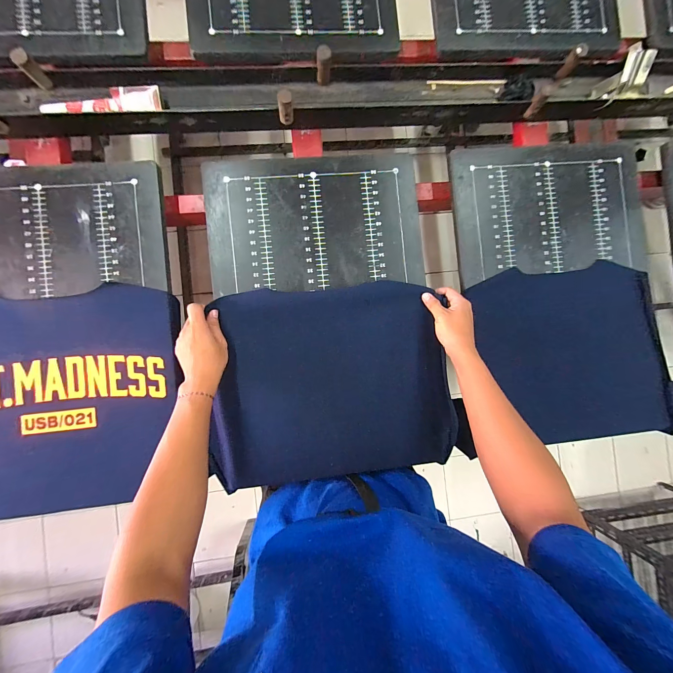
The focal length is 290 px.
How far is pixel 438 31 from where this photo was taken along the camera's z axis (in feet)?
1.921

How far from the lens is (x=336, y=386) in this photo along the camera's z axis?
0.561m

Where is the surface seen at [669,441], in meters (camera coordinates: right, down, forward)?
(1.850, 0.583, 1.588)

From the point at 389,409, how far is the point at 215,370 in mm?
328

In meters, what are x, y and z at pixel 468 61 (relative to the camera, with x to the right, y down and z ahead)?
(0.261, -0.546, 0.567)

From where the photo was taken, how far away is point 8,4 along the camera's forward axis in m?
0.523

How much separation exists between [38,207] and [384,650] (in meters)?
0.784

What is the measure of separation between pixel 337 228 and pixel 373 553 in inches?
19.88

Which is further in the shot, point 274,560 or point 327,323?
point 327,323

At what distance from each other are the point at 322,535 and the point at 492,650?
0.711 feet

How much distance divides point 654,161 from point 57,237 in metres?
1.197

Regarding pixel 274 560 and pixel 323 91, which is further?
pixel 323 91

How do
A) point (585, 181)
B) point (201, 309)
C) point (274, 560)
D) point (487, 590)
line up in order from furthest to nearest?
point (585, 181) → point (201, 309) → point (274, 560) → point (487, 590)

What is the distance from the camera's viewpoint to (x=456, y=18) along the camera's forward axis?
0.583 meters

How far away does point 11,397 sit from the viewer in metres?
0.496

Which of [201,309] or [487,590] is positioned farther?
[201,309]

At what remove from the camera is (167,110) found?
20.43 inches

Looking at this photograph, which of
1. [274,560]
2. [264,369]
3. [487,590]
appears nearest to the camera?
[487,590]

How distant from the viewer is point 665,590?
3.572ft

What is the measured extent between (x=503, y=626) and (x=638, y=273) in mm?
684

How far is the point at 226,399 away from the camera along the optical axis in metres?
0.502

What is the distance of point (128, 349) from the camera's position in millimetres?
509

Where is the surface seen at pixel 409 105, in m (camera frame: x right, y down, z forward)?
(0.143, -0.453, 0.561)
